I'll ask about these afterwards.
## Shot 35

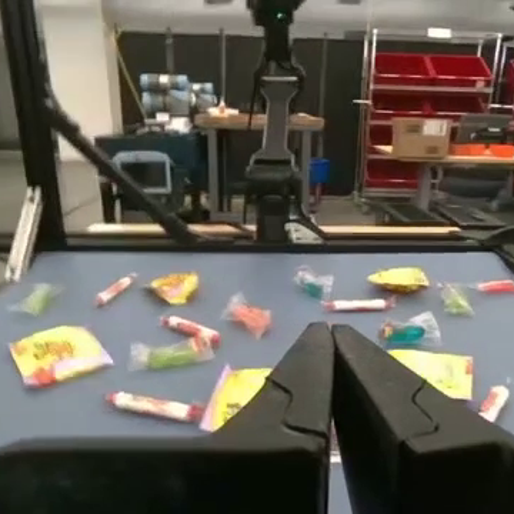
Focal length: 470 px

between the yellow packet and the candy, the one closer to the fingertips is the candy.
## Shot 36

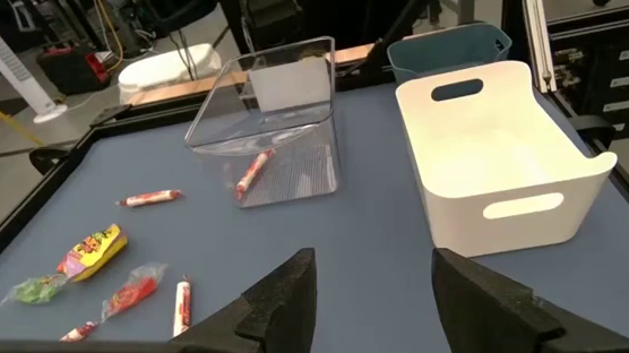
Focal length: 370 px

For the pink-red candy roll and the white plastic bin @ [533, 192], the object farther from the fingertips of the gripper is the pink-red candy roll.
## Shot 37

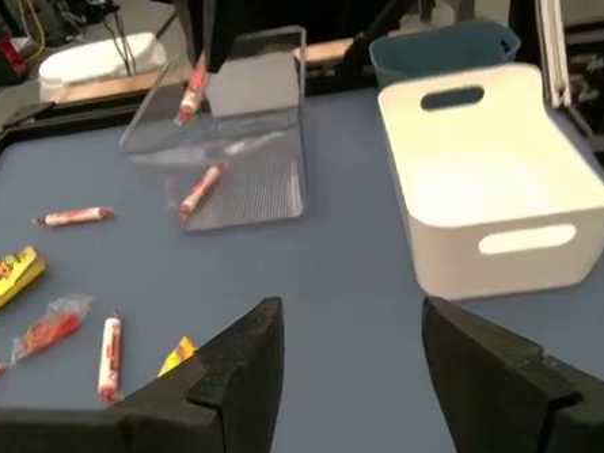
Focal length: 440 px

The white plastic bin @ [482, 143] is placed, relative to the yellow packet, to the right in this shot.
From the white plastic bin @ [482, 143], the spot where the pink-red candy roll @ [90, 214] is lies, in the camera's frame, 0.399 m left, 0.065 m down and 0.049 m forward.
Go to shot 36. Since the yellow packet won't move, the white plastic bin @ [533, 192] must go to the left in the image to meet it.
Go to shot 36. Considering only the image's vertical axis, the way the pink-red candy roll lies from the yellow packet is up.
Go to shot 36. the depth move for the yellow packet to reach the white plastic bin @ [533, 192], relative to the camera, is closer
